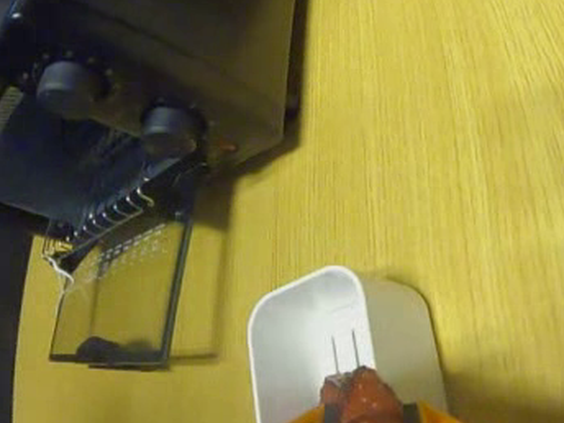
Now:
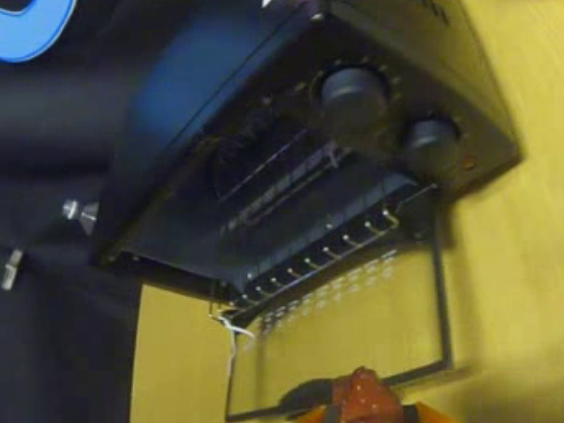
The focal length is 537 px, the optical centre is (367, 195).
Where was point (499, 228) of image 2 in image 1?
[263, 215]
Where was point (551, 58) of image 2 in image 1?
[360, 29]
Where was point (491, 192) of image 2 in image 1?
[266, 174]
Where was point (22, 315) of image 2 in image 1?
out of view
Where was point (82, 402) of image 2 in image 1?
out of view
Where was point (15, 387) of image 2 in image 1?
out of view
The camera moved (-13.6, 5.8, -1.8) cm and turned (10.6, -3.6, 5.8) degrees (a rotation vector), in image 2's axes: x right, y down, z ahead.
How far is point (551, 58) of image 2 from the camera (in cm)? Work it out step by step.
Match in image 1: (360, 29)
Lens distortion: too large to triangulate
Depth by eye ≈ 39.0 cm
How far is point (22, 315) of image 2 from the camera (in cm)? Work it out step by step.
Match in image 1: out of view, so can't triangulate
Depth by eye ≈ 94.0 cm
